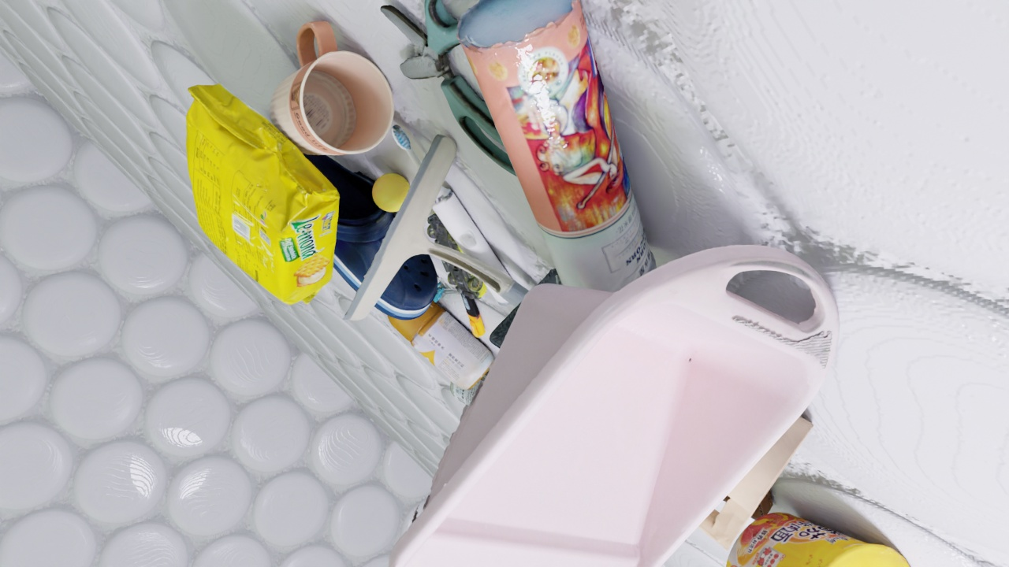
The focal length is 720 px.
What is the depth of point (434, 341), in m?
0.973
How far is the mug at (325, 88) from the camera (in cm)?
64.2
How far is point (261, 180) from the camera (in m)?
0.695
